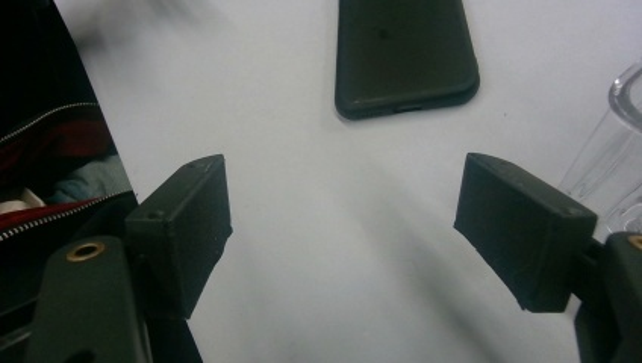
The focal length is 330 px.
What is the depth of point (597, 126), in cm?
14.6
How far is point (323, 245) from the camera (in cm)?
16.1
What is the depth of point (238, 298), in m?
0.162
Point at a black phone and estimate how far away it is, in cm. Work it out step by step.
Location: (405, 56)
Edges: (336, 59), (476, 59)
Size in pixels = 476 - 336 = 140 px
Real size ≈ 7.9 cm
Distance from the camera = focal length * real size / size in pixels = 330 * 7.9 / 140 = 18.6 cm
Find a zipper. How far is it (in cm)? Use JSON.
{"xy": [62, 215], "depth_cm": 22.6}
